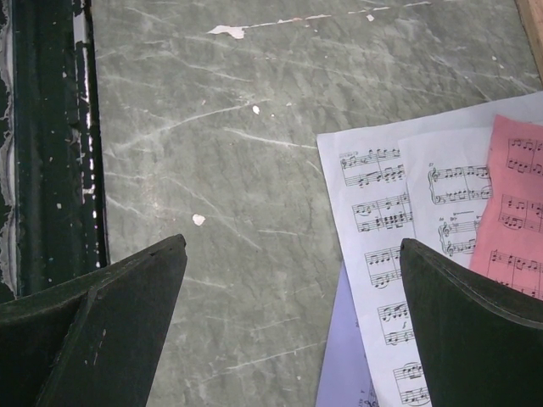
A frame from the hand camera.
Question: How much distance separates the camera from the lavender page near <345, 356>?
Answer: about 27.3 cm

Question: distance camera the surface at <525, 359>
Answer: about 6.1 cm

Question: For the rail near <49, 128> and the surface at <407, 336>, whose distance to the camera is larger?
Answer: the rail near <49, 128>

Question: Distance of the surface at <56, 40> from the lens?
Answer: about 34.6 cm

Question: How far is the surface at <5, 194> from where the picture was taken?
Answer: about 31.3 cm

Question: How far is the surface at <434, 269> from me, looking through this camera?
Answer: about 10.6 cm

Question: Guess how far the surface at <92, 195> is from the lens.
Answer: about 31.3 cm

